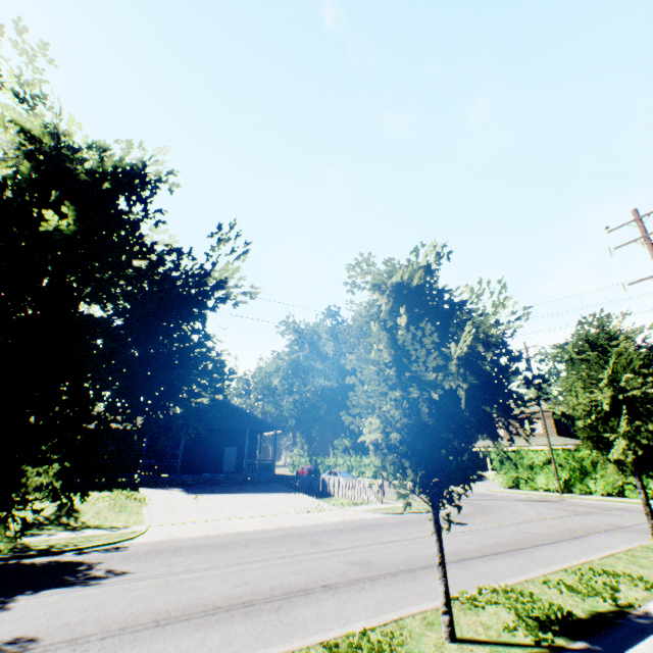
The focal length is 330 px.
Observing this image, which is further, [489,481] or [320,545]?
[489,481]

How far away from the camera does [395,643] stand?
492cm

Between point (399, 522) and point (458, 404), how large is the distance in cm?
1126

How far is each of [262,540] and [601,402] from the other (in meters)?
12.0

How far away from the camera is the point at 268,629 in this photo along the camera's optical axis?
562cm

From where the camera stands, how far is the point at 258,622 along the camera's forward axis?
5.82 m

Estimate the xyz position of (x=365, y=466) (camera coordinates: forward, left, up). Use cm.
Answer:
(4594, -553, -1974)

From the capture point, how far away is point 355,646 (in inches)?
190

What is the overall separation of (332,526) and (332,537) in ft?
6.12

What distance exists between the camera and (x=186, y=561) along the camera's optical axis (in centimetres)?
921

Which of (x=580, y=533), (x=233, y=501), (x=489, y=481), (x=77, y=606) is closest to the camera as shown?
(x=77, y=606)

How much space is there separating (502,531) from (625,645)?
9099 mm

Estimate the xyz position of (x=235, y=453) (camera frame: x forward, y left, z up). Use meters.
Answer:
(31.25, 8.74, -12.16)

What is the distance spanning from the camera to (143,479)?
75.5 ft

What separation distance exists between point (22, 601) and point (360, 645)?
7.07 metres

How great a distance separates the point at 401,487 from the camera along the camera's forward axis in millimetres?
5859

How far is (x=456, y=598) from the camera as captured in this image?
21.2 ft

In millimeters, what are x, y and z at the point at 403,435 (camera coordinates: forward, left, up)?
(5902, -1393, -1964)

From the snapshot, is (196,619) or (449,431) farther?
(196,619)

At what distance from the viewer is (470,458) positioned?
548cm

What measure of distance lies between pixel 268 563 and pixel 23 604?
5217mm

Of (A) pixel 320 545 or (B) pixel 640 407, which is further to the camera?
(A) pixel 320 545

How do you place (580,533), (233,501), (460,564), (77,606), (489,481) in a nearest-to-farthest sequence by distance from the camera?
(77,606), (460,564), (580,533), (233,501), (489,481)
